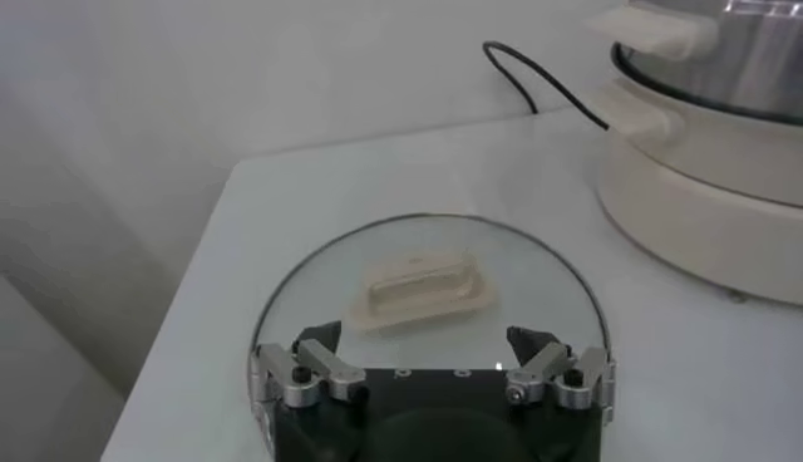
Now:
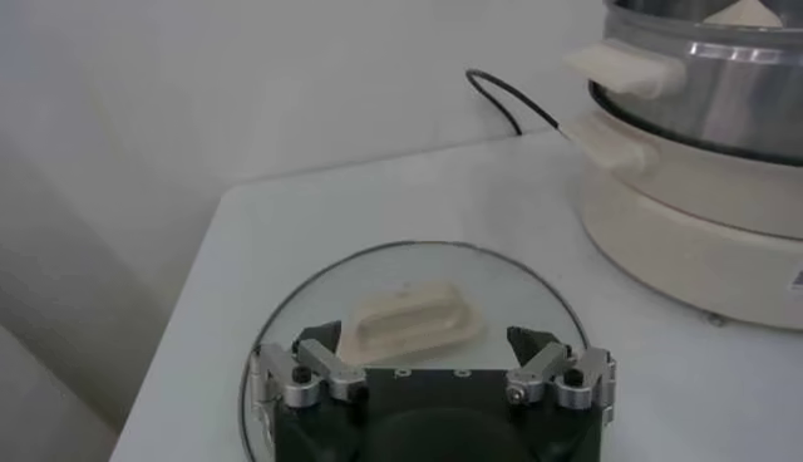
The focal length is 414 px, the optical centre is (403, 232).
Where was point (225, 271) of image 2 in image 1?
[235, 240]
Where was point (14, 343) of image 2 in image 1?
[28, 307]
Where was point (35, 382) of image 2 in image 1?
[48, 347]
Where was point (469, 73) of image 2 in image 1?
[487, 45]
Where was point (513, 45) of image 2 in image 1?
[533, 18]
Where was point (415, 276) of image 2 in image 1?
[427, 248]
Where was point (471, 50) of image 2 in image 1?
[488, 23]
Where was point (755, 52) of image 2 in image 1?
[796, 6]
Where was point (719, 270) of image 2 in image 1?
[742, 244]
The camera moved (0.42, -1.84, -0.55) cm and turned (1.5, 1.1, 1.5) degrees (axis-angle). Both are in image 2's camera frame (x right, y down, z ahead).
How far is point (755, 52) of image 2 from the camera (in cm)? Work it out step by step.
In image 1: (796, 6)
Lens distortion: small
With the camera's turn undone = (796, 6) rotated by (-1.5, -1.1, -1.5) degrees = (770, 14)
Shift in y = 14 - 52 = -38 px
Pixels from centre = 14 - 232 = -218 px
Depth = (focal length · move down - pixels from centre · move ahead) / shift = (414 · (-1.84) - (-218) · (-0.55)) / (-38) = (-761.76 - 119.9) / (-38) = -881.66 / (-38) = 23.2 cm
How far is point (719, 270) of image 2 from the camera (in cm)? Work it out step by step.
In image 1: (742, 244)
Lens distortion: small
With the camera's turn undone = (742, 244) rotated by (-1.5, -1.1, -1.5) degrees = (730, 246)
Shift in y = 246 - 270 = -24 px
Pixels from centre = 246 - 232 = 14 px
Depth = (focal length · move down - pixels from centre · move ahead) / shift = (414 · (-1.84) - 14 · (-0.55)) / (-24) = (-761.76 - (-7.7)) / (-24) = -754.06 / (-24) = 31.4 cm
